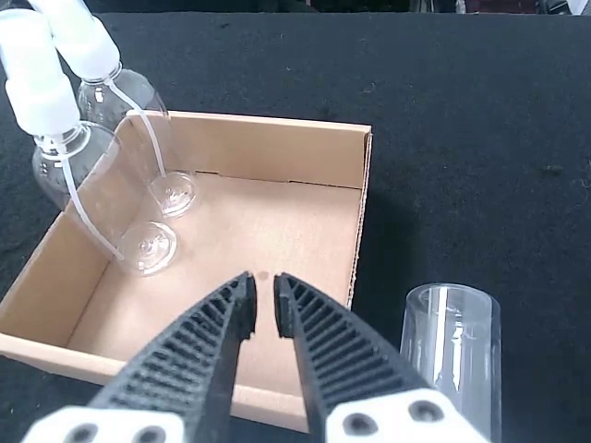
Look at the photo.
The spot at pixel <524, 50> — depth? Answer in a sentence. -> The distance from the camera to the spot at pixel <524, 50> is 31.6 centimetres.
the spot at pixel <509, 236> further from lens than the spot at pixel <58, 352>
True or false? -> true
Can you tell how far the spot at pixel <392, 267> is from the camera? Answer in a sentence. -> The spot at pixel <392, 267> sits 23.4 centimetres from the camera.
